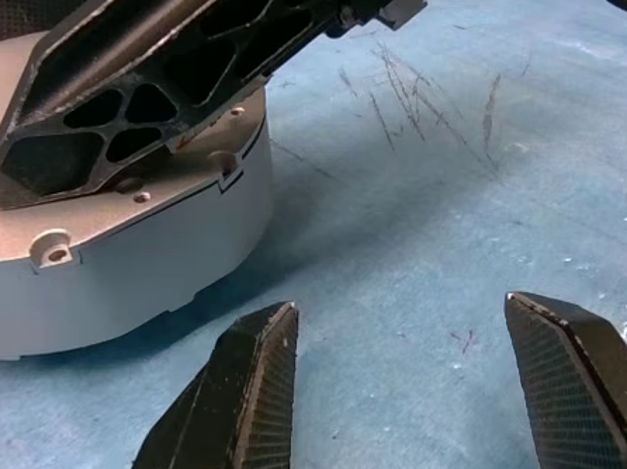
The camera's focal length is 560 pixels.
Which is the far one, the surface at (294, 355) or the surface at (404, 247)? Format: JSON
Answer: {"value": "surface at (404, 247)"}
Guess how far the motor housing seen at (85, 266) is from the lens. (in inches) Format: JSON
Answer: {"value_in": 3.9}
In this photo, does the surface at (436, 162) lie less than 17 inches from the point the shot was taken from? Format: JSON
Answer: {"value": true}
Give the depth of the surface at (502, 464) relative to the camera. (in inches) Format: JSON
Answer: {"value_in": 4.0}
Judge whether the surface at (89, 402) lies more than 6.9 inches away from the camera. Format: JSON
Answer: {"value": false}
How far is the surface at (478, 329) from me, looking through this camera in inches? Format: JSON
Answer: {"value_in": 5.0}
